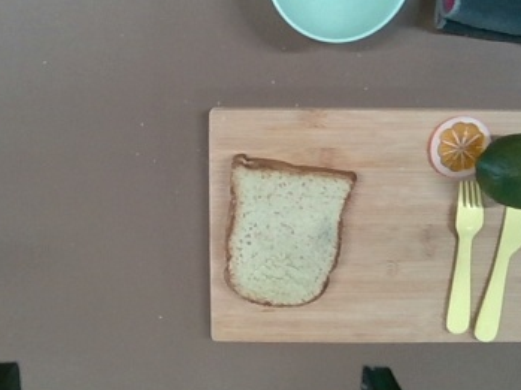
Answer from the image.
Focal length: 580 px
Suppose the robot is aiming for the bread slice @ column 282, row 242 but is positioned above the orange slice @ column 459, row 141 by mistake. To fix this, should it move left or right?
left
In a copy of this image mirrored top-to-bottom, is the orange slice @ column 459, row 141 to the right or left of the bread slice @ column 282, row 242?
right
